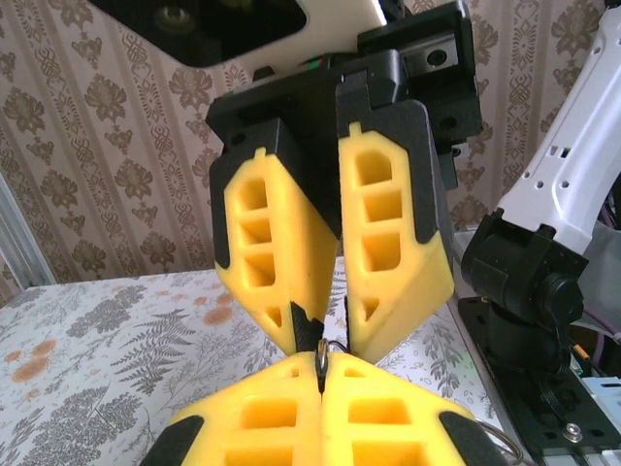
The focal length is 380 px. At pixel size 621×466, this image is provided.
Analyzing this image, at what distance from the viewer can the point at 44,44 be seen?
559mm

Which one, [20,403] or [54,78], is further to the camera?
[54,78]

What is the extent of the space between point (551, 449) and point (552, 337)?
88mm

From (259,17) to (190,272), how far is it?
59.6 centimetres

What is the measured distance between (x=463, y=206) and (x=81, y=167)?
658 millimetres

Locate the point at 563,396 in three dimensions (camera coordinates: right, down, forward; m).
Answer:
(0.218, 0.142, 0.327)

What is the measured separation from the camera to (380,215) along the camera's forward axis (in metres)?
0.106

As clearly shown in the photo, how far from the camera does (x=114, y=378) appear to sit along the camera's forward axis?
0.440 m

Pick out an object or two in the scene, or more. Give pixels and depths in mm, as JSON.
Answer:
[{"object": "wallpaper", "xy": [97, 147], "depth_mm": 624}]

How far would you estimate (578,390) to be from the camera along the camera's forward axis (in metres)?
0.331

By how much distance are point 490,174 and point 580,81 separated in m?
0.325

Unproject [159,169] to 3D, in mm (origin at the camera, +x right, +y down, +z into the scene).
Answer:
(-261, -109, 637)

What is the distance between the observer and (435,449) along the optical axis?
0.056m

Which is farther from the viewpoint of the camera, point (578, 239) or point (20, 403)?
point (20, 403)

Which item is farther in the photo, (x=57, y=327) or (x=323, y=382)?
(x=57, y=327)

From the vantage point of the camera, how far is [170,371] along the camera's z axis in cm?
43.7

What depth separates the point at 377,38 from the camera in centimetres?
11.9

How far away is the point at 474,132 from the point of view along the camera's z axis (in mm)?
134
